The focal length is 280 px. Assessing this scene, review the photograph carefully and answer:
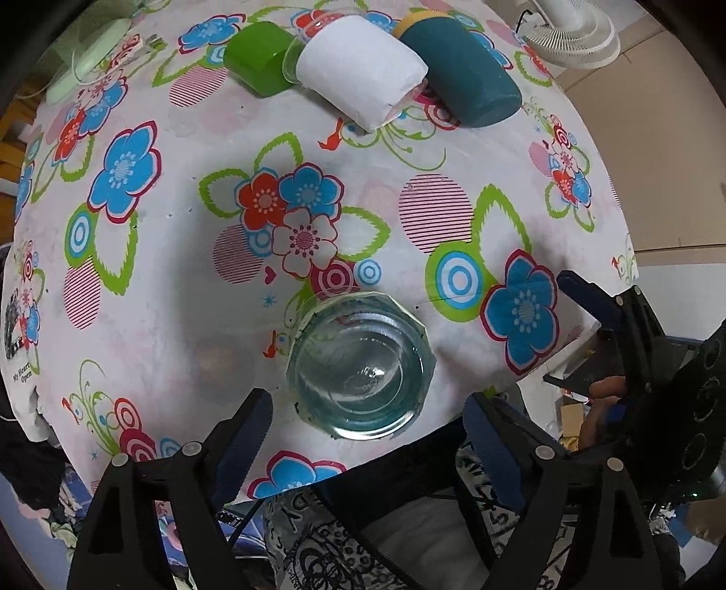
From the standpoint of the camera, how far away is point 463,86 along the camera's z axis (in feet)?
0.447

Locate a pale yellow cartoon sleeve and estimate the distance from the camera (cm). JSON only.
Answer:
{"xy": [361, 368], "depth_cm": 10.6}

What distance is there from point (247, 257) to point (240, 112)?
0.116 metres

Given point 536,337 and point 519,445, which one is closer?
point 519,445

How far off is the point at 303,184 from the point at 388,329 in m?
0.118

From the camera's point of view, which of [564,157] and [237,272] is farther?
[564,157]

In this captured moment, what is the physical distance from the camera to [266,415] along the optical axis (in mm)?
107

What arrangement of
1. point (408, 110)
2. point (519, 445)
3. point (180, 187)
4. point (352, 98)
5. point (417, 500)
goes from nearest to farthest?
1. point (519, 445)
2. point (352, 98)
3. point (180, 187)
4. point (408, 110)
5. point (417, 500)

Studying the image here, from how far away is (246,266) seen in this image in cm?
16.2

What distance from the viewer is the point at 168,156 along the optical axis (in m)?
0.144

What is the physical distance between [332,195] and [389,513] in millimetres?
418

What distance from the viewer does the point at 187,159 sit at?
14.7cm

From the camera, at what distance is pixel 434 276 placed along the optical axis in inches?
7.15

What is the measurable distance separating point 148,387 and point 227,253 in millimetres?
116

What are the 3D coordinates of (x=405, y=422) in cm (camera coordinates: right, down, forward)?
(1.8, 4.6, 11.6)

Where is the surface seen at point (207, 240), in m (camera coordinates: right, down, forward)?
(-0.103, -0.049, 0.156)

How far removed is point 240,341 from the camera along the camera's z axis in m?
0.164

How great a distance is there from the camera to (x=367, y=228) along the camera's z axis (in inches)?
6.79

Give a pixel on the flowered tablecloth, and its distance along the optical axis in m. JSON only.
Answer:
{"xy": [182, 282], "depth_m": 0.155}
